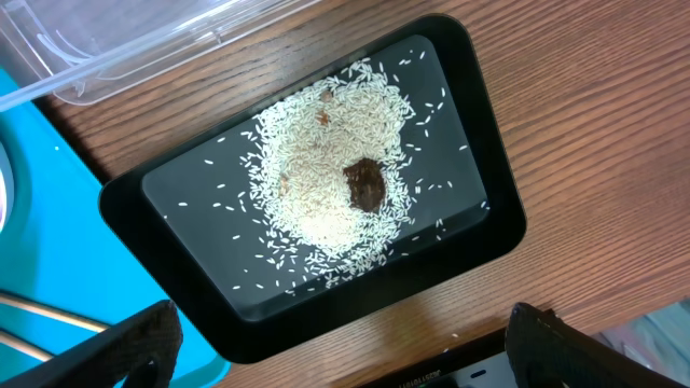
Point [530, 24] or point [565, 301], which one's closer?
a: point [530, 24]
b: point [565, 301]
a: point [530, 24]
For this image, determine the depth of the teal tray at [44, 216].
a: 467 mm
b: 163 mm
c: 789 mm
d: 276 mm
d: 276 mm
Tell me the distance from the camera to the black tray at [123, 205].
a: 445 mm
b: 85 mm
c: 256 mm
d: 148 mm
c: 256 mm
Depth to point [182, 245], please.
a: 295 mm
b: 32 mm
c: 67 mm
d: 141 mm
a: 295 mm
